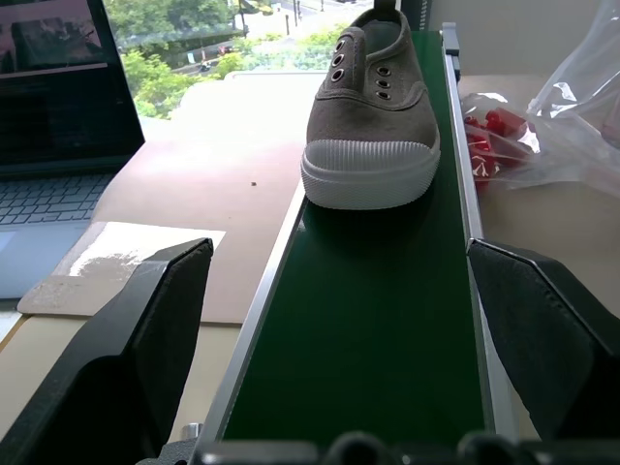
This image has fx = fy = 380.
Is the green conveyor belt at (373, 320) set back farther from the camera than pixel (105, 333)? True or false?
true
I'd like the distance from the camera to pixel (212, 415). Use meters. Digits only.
0.112
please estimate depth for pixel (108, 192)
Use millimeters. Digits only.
315
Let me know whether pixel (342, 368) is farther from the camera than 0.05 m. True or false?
true
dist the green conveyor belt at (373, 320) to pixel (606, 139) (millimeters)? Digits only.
311
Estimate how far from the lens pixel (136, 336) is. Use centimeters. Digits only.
6.1
